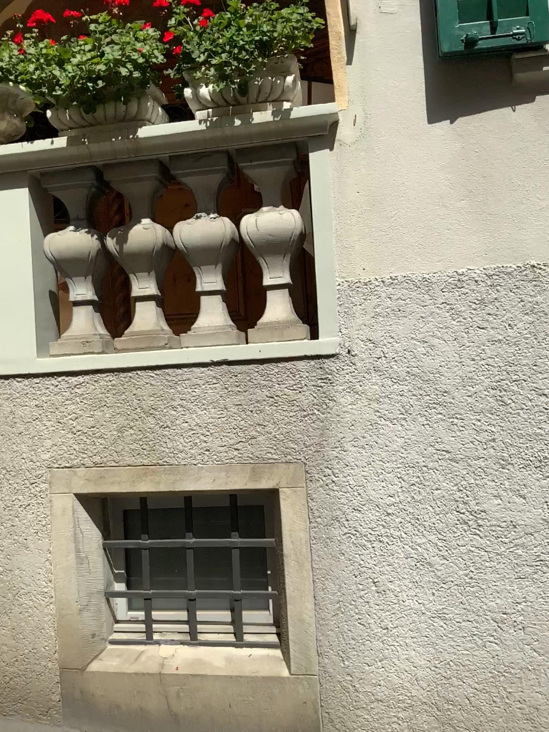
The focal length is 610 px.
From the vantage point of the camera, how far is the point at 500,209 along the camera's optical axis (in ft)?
7.27

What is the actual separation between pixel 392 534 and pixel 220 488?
0.67m

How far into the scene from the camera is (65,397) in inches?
97.7

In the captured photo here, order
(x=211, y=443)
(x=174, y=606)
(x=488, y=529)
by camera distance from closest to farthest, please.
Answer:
(x=488, y=529) → (x=211, y=443) → (x=174, y=606)

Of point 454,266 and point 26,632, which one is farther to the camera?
point 26,632

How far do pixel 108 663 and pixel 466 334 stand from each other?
1.90m

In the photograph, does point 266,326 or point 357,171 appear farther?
point 266,326

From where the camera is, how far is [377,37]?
2289 mm

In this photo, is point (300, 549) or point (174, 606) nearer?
point (300, 549)

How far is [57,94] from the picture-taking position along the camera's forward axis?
239cm

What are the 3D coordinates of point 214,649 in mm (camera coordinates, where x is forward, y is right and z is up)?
(2441, -244, -1140)

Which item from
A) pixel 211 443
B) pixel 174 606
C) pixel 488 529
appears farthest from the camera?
pixel 174 606

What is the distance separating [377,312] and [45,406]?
1.38 meters

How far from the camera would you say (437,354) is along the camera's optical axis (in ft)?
7.36

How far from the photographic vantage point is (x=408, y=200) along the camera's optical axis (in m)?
2.27

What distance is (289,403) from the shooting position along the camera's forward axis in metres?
2.34

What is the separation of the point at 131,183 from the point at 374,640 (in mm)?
2011

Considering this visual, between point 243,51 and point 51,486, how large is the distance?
72.6 inches

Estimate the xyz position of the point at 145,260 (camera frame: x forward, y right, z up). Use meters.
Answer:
(2.43, -0.52, 0.41)

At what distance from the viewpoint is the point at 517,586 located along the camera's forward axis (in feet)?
7.14

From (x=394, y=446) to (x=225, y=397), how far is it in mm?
668

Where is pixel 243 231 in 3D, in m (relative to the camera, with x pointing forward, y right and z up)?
(2.40, -0.13, 0.52)

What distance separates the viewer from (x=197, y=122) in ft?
7.68
